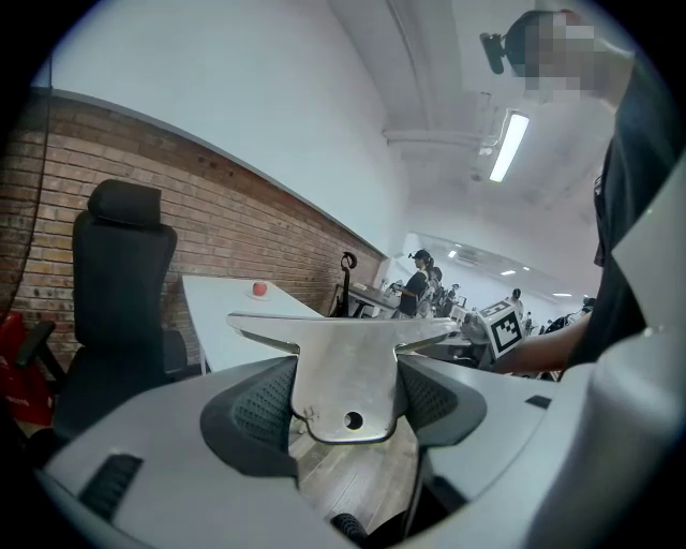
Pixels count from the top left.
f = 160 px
I need to know: is the spot at pixel [317, 383] nearer the camera than the spot at pixel [459, 257] is? Return a boolean.
=> True
I'm trying to figure out how much farther back the spot at pixel [436, 164] is than the spot at pixel [337, 324]. Any idea? Roughly is fine. Write numbers in words.
=> Two hundred ten centimetres.
What's the range from the camera to the spot at pixel [388, 182]? Roughly is fine. Write numbers in words.
=> Two hundred twenty-four centimetres.
depth check: the spot at pixel [374, 349] beyond the spot at pixel [341, 265]? Return a boolean.
=> False
